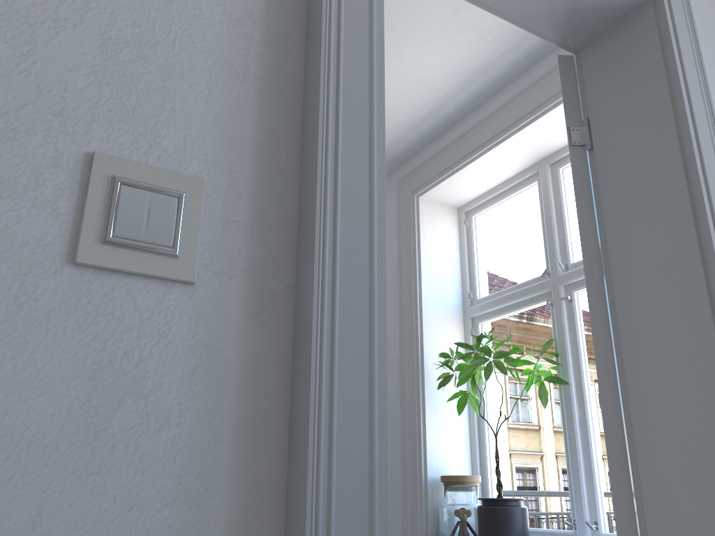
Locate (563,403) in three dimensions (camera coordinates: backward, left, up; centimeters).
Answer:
(-284, -95, -60)

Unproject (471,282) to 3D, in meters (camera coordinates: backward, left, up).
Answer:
(-3.60, -0.66, -0.05)

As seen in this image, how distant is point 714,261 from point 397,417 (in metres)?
2.42

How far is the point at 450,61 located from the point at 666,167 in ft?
5.97

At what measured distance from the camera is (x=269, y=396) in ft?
2.26

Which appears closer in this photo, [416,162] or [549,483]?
[549,483]

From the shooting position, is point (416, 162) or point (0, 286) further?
point (416, 162)

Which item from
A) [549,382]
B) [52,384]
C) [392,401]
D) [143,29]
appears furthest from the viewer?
[392,401]

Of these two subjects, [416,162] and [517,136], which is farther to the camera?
[416,162]

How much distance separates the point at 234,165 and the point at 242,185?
3 cm

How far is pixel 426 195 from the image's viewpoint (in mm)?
3615

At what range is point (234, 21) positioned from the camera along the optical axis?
81 centimetres

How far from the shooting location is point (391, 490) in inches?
132

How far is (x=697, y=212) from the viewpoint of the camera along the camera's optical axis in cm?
123

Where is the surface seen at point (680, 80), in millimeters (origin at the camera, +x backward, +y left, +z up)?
(-1319, -688, 410)

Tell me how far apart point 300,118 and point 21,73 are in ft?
1.07

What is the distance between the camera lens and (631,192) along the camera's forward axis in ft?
4.47

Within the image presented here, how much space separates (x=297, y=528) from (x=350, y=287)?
269 mm

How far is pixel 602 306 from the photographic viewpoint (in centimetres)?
137

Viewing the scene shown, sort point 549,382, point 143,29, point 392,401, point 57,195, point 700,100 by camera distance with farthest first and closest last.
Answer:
point 392,401 → point 549,382 → point 700,100 → point 143,29 → point 57,195

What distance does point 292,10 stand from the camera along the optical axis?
87 centimetres

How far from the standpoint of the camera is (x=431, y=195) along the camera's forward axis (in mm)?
3616

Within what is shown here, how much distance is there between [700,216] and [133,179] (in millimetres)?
1072
